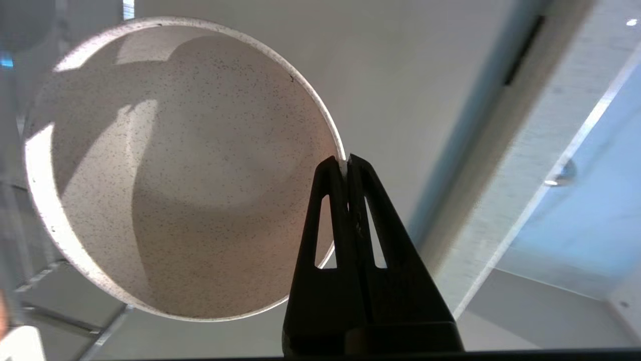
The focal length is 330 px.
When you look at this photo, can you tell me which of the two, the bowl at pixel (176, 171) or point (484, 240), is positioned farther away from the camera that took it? Point (484, 240).
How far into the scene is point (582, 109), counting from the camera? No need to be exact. The camera is 8 inches from point (582, 109).
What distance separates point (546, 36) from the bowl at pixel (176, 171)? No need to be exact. 10 inches
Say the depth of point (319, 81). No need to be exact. Maybe 10 inches.
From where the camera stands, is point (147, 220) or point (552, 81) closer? Point (147, 220).
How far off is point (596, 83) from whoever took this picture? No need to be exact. I'd say 8 inches.
